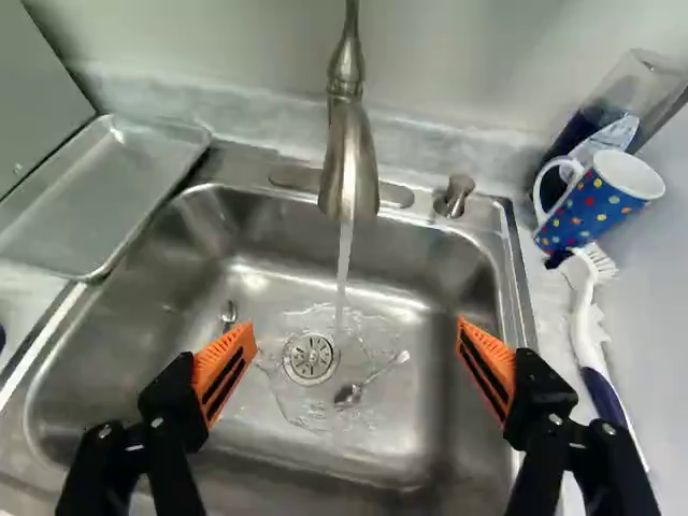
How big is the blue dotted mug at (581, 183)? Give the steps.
Physical size: about 11.6 cm
Opposite edges: (564, 157), (610, 228)
Apparent size = sqrt((610 - 564)^2 + (228 - 157)^2) = 85 px
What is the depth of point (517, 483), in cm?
8.4
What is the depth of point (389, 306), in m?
0.579
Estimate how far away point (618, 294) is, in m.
0.347
